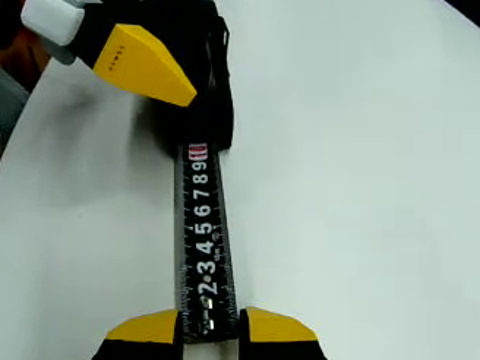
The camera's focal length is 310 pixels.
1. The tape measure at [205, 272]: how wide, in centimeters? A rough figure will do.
~2 cm
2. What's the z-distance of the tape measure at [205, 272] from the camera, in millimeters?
~118 mm
